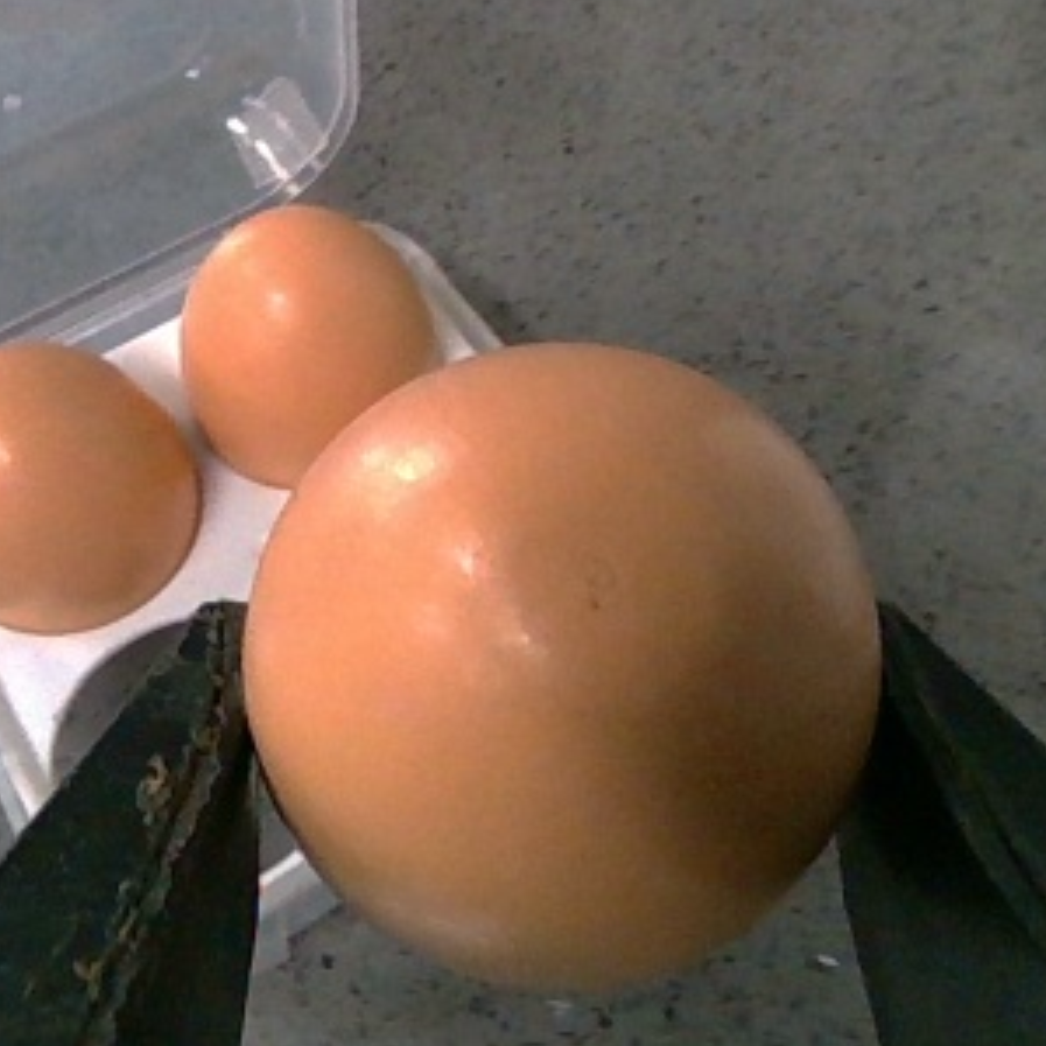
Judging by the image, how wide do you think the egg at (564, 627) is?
approx. 0.040 m
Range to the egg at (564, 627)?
approx. 0.081 m
